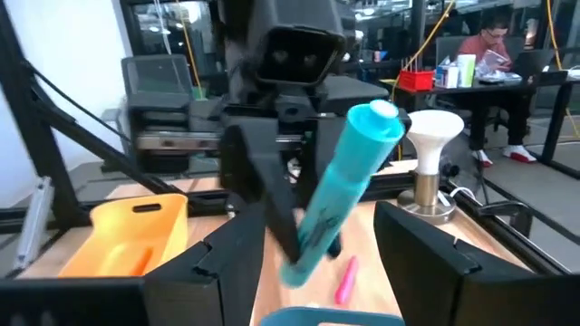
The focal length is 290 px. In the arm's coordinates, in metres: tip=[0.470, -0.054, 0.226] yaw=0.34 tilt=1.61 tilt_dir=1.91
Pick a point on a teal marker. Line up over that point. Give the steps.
Teal marker: pixel (373, 131)
Spot straight below the gripper: (324, 213)
Gap right in the picture ≈ 0.016 m
Gap up in the picture ≈ -0.009 m (measured in the arm's xy plane; from this camera angle, the point appears above the landing spot)
Picture right, in the arm's axes = (cos(yaw), sin(yaw)) = (cos(0.34), sin(0.34)) = (0.943, 0.333)
Picture up, in the arm's axes = (-sin(yaw), cos(yaw)) = (-0.333, 0.943)
Move = gap right * picture right + gap up * picture up = 0.016 * (0.943, 0.333) + (-0.009) * (-0.333, 0.943) = (0.018, -0.003) m
Target = tip + move = (0.470, -0.054) + (0.018, -0.003) = (0.488, -0.057) m
Length of the move = sqrt(0.018^2 + (-0.003)^2) = 0.018 m
Lined up to begin with (within 0.02 m)? 0.018 < 0.02, so yes
